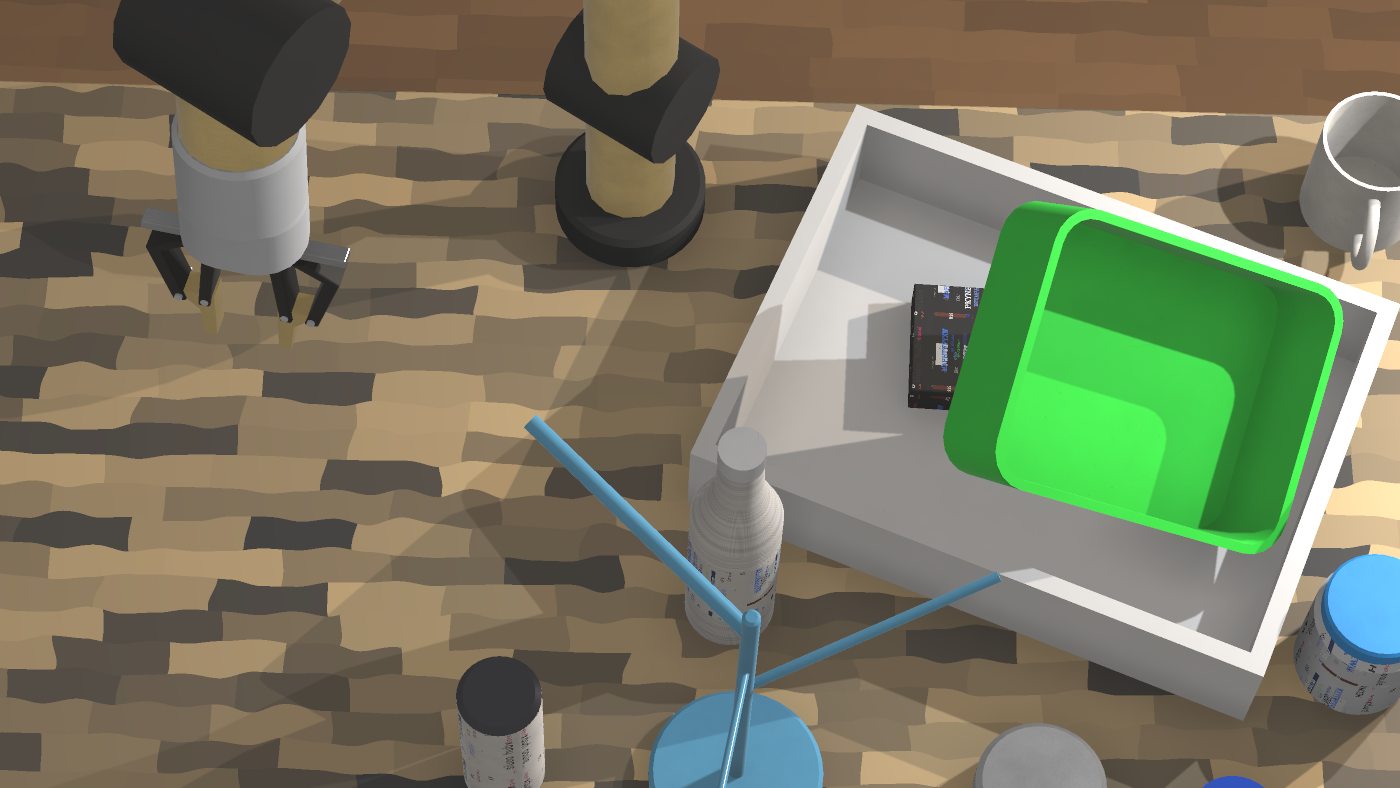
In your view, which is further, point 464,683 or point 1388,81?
point 1388,81

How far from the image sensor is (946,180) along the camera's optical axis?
2282mm

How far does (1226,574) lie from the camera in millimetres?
2187

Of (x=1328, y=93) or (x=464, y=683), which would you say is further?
(x=1328, y=93)

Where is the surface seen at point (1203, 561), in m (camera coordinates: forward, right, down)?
(2.191, 0.341, 0.114)

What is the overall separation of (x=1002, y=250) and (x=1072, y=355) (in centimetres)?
9.3

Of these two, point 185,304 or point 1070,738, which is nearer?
point 1070,738

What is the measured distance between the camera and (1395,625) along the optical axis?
2.07m

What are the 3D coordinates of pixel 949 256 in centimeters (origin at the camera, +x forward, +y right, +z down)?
(229.8, 17.7, -9.8)

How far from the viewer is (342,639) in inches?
84.66

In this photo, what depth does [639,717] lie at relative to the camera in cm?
213.0

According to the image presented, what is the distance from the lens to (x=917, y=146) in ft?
7.41

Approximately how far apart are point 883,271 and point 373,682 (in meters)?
0.47

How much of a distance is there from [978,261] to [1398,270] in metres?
0.30

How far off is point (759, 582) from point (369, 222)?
1.407ft

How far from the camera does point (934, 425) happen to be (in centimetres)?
223.4

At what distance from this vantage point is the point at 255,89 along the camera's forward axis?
5.210 feet
